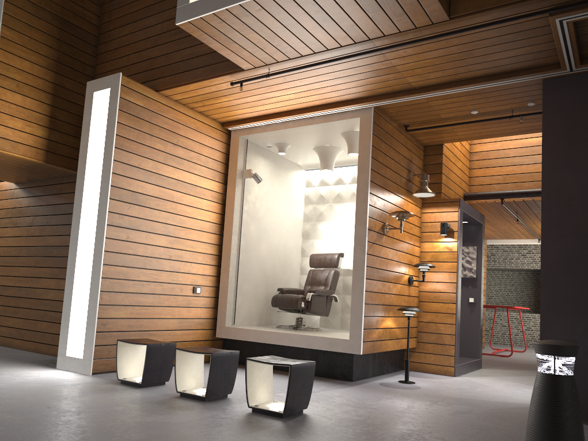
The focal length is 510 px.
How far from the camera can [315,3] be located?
390 centimetres

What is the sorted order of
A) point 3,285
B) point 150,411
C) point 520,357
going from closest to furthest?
point 150,411, point 3,285, point 520,357

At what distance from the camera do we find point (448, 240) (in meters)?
6.72

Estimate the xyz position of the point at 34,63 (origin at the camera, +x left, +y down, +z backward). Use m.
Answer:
(2.92, -1.77, -5.84)

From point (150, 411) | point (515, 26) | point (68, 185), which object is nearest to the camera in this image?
point (150, 411)

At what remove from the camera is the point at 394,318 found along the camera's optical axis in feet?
20.0

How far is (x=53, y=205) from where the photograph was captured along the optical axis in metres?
6.53

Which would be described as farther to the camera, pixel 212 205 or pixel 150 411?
pixel 212 205

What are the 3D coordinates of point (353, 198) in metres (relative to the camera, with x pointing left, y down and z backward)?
(-0.88, -0.32, -7.52)

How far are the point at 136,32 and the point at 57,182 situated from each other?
2.14 meters

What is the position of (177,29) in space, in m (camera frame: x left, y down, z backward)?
(1.28, -2.10, -5.74)

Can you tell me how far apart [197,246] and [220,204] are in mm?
705

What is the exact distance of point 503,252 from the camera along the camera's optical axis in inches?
540

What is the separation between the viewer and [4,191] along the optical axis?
7244 millimetres

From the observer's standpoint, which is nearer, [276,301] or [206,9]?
[206,9]

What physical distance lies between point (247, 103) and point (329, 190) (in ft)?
7.57

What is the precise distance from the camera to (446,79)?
501 centimetres

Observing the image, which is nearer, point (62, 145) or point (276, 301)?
point (62, 145)

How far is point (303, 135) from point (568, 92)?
298cm

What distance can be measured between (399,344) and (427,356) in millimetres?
673

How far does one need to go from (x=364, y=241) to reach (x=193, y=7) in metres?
2.80

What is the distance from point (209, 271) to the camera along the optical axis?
638cm

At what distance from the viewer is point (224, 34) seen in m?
4.43
